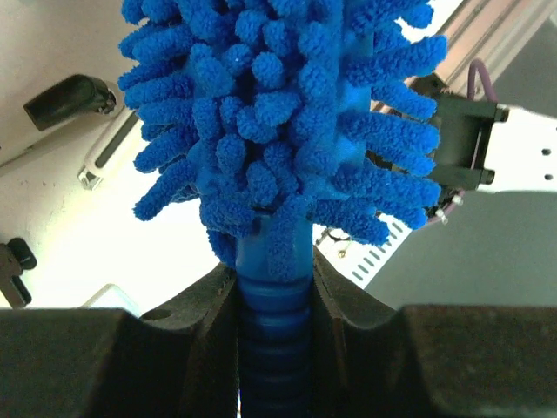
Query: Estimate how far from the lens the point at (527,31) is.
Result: 41.3cm.
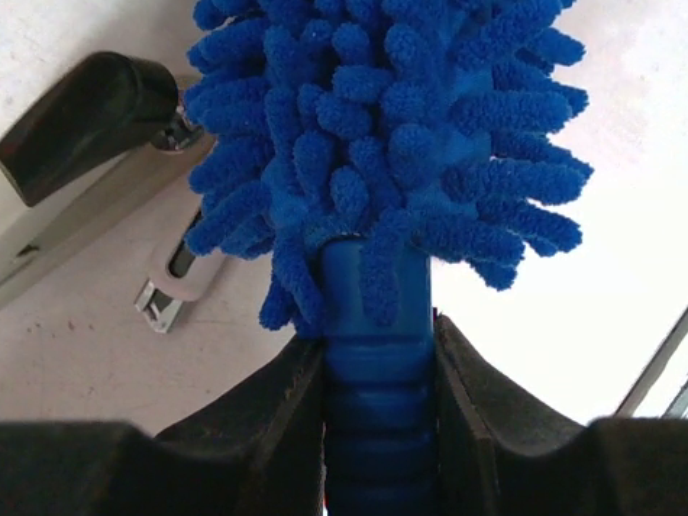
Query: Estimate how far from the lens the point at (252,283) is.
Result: 25.3cm.
